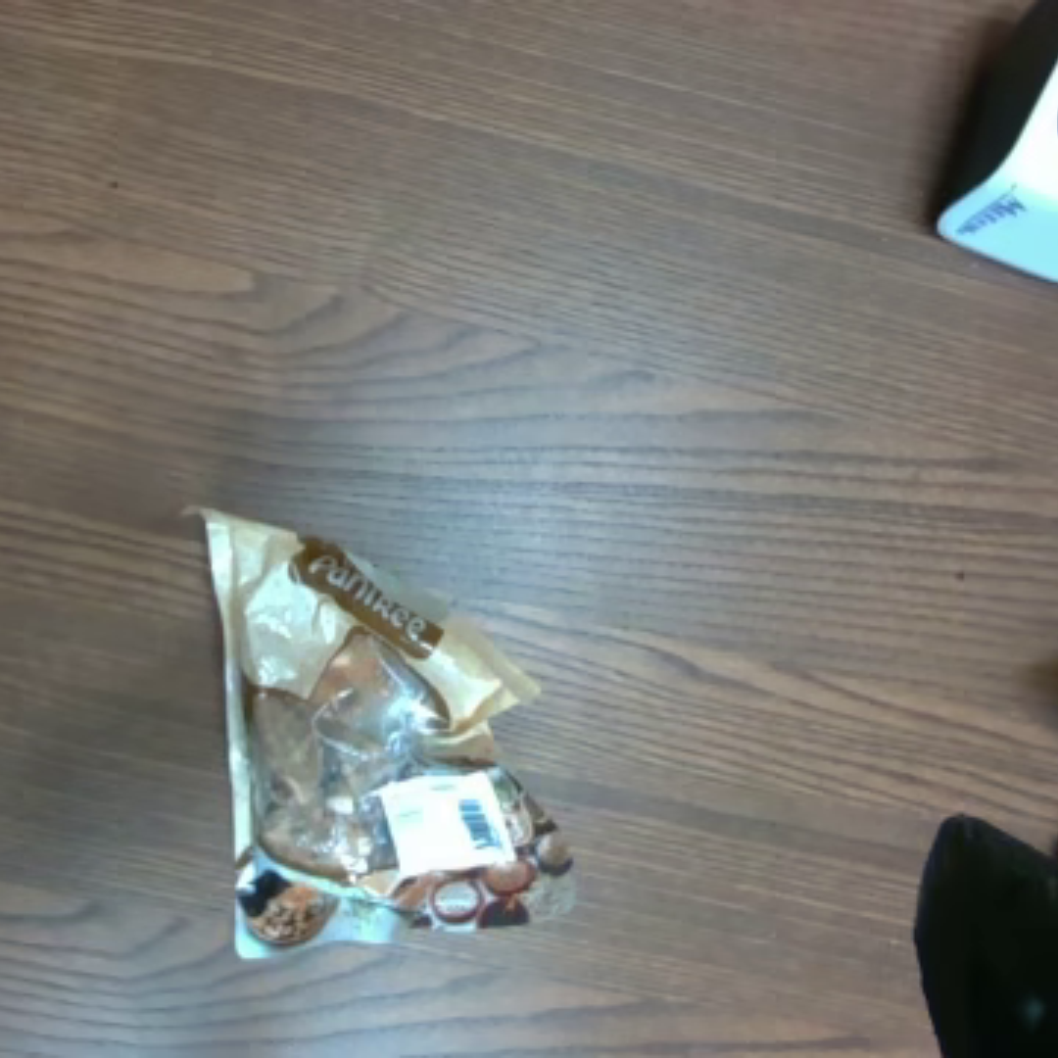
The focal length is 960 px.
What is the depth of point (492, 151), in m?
0.44
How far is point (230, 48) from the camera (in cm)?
42.6
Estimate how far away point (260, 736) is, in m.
0.40
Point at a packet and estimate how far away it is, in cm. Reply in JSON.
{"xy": [395, 839], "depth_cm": 39.2}
